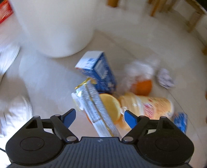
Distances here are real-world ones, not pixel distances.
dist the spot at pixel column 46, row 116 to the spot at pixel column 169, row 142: 316 mm
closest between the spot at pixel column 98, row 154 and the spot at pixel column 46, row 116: The spot at pixel column 98, row 154
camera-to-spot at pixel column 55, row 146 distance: 45 mm
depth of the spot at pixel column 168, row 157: 34 mm
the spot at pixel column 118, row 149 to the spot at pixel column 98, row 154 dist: 13 mm
